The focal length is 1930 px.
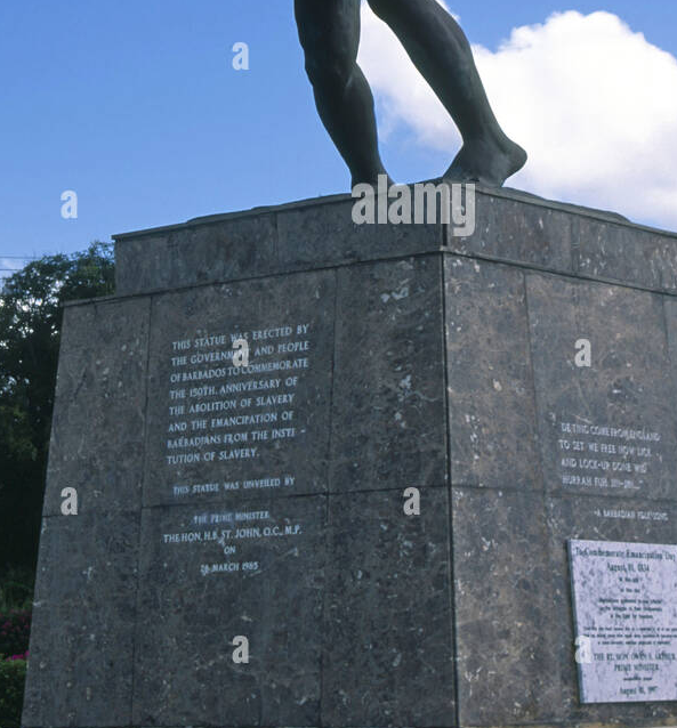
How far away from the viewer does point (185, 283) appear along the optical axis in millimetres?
9756

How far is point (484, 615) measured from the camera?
27.5ft

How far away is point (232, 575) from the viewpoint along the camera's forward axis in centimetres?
907

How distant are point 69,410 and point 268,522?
1557 millimetres

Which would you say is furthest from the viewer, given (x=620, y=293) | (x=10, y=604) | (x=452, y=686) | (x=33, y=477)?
(x=33, y=477)

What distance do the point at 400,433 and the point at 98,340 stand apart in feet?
6.74

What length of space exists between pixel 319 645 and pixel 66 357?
2.38 meters

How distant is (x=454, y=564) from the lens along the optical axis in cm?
831

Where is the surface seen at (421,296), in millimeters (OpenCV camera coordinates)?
(377, -307, 8723)

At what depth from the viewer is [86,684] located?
9.54 meters

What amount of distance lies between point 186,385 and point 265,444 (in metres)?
0.64

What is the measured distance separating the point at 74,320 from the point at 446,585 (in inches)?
114

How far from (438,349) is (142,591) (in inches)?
78.7

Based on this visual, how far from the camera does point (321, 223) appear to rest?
9268 mm

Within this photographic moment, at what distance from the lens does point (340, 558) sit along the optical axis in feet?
28.5

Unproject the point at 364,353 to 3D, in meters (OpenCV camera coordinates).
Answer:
(0.12, -0.05, 8.83)

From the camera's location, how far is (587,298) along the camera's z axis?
9425 millimetres

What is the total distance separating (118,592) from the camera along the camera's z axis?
9529 millimetres

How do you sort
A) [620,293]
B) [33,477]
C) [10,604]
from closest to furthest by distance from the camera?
1. [620,293]
2. [10,604]
3. [33,477]

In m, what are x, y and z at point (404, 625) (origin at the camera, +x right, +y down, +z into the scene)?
(0.29, 1.13, 8.41)

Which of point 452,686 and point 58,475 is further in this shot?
point 58,475
